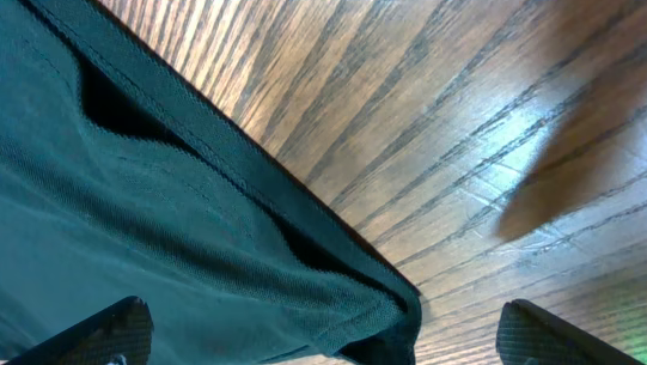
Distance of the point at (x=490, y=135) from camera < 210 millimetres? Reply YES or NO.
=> YES
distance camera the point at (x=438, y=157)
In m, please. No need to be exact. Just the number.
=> 0.09
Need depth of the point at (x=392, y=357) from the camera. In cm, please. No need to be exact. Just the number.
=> 15
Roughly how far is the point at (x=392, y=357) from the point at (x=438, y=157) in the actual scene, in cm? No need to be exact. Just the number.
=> 9
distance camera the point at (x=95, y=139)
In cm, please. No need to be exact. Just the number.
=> 12
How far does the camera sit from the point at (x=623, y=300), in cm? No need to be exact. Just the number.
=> 10
